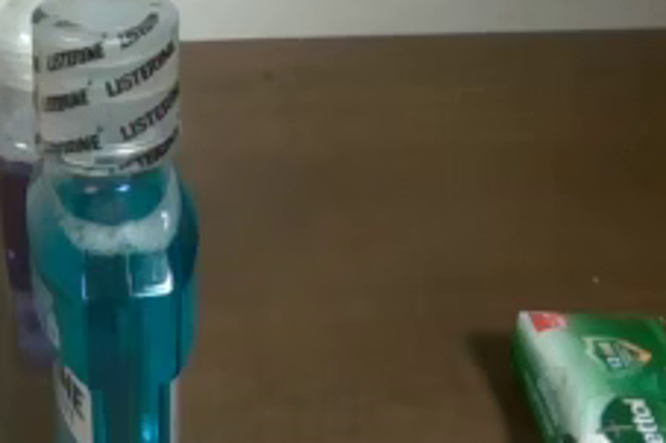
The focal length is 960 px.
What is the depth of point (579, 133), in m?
0.533
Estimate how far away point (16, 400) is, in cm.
34.4
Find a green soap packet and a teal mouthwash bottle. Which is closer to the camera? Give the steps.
Green soap packet: at (638, 435), depth ≈ 28.9 cm
Teal mouthwash bottle: at (110, 203), depth ≈ 20.4 cm
Depths: 20.4 < 28.9
Closer: teal mouthwash bottle
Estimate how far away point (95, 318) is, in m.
0.206
